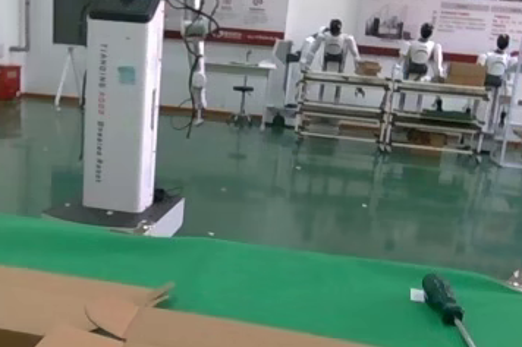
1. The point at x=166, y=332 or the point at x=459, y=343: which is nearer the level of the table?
It's the point at x=459, y=343.
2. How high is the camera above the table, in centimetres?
It's 28.5 centimetres up.
